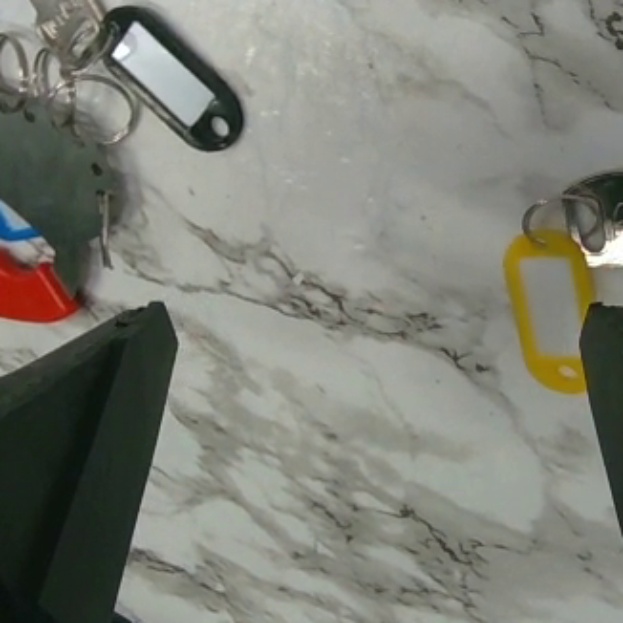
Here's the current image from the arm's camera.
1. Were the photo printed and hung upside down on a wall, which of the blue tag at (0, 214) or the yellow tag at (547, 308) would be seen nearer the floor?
the blue tag
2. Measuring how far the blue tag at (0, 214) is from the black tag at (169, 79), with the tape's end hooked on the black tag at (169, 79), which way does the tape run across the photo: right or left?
left
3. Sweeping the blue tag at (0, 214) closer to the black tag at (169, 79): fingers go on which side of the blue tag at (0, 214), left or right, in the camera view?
left
